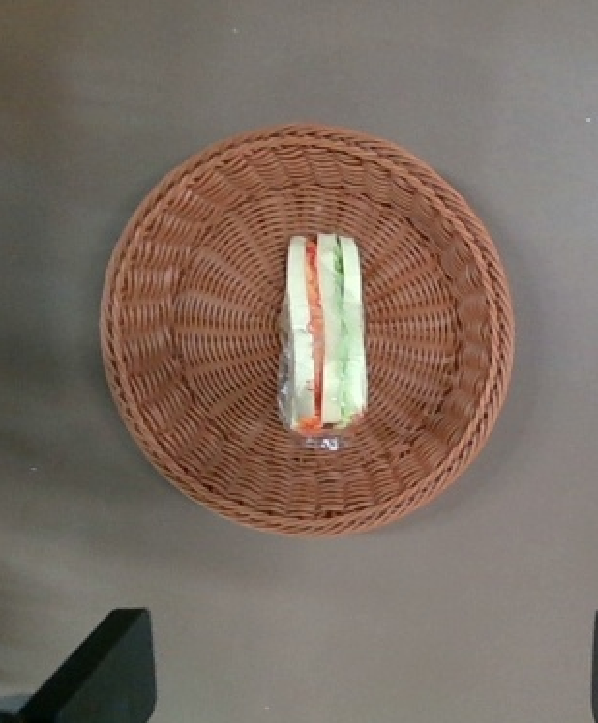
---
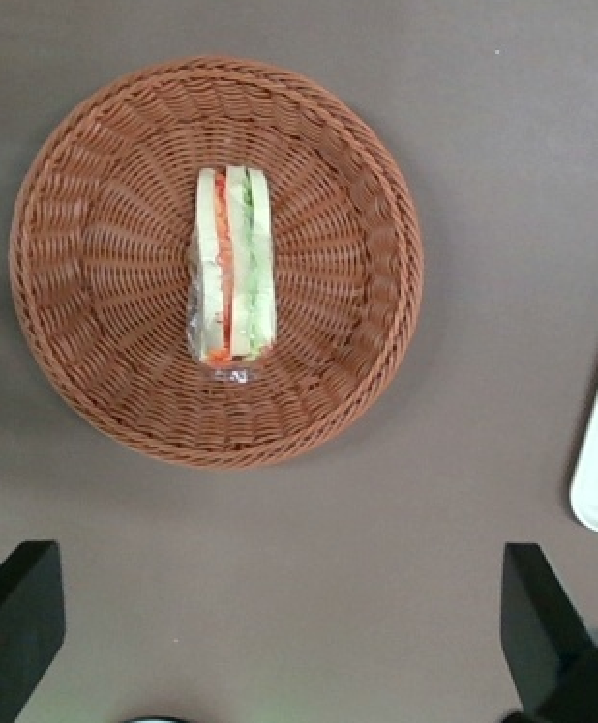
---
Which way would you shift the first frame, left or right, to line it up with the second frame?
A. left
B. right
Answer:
A.
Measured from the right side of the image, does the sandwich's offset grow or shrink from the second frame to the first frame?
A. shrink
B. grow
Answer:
A.
